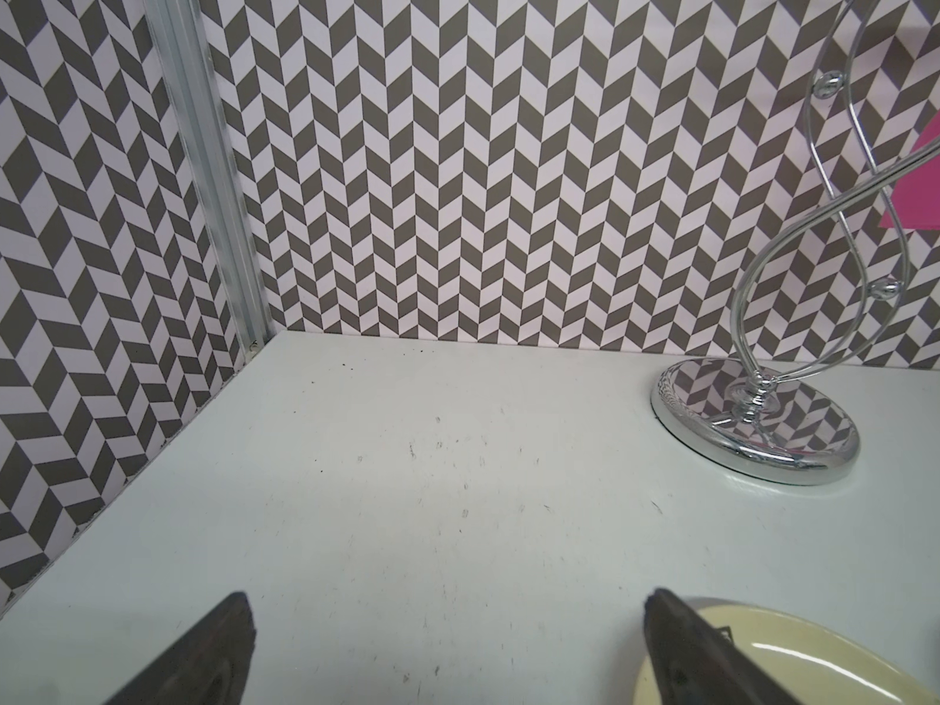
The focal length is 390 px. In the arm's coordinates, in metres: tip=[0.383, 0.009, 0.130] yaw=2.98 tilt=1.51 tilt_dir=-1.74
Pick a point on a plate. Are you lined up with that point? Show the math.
Plate: at (832, 671)
Going straight down, the gripper lands: below the image
Gap right in the image ≈ 0.198 m
Gap up in the image ≈ 0.039 m
Image right, in the arm's axes = (cos(yaw), sin(yaw)) = (cos(2.98), sin(2.98)) = (-0.987, 0.161)
Image up, in the arm's axes = (-sin(yaw), cos(yaw)) = (-0.161, -0.987)
Move = gap right × image right + gap up × image up = 0.198 × (-0.987, 0.161) + 0.039 × (-0.161, -0.987) = (-0.202, -0.007) m
Target = tip + move = (0.383, 0.009) + (-0.202, -0.007) = (0.181, 0.002) m
Length of the move = √((-0.202)² + (-0.007)²) = 0.202 m
Lined up (within 0.02 m)? 0.202 ≥ 0.02, so no
